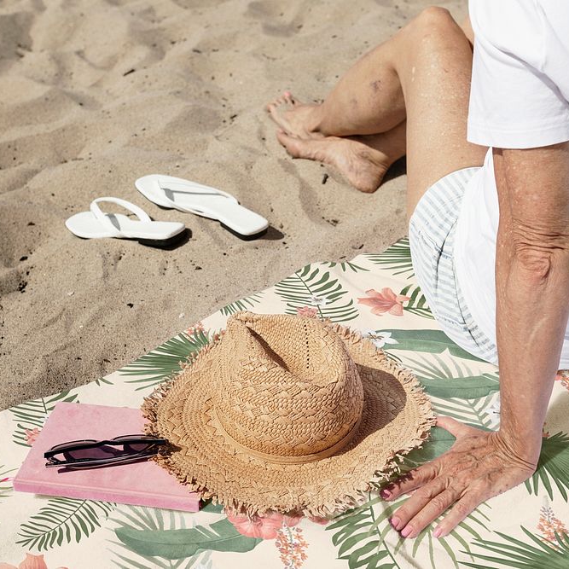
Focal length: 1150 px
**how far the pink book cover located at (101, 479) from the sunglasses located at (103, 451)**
approx 0.04 m

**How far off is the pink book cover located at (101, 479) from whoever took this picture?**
I'd estimate 1.31 m.

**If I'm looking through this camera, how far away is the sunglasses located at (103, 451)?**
The camera is 1.33 m from the sunglasses located at (103, 451).

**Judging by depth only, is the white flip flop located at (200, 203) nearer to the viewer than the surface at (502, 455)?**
Nope

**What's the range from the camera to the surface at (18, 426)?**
Around 1.43 m.

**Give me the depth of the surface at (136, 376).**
The camera is 1.50 m from the surface at (136, 376).

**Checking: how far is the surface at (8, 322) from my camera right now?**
Its depth is about 1.80 m.

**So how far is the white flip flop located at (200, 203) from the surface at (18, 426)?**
They're about 0.69 m apart.

